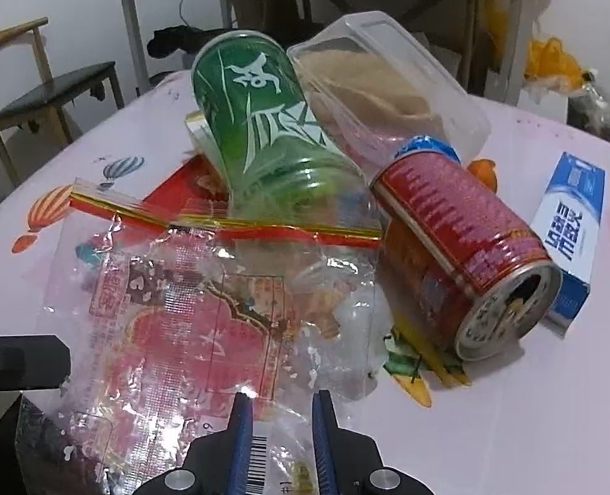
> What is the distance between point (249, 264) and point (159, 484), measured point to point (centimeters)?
9.0cm
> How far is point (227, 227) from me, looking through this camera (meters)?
Somewhere near 0.150m.
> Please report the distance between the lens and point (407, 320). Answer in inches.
7.1in from the camera.
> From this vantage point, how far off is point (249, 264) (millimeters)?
About 144mm.
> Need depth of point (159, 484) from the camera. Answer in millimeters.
65mm or so.
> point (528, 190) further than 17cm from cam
yes
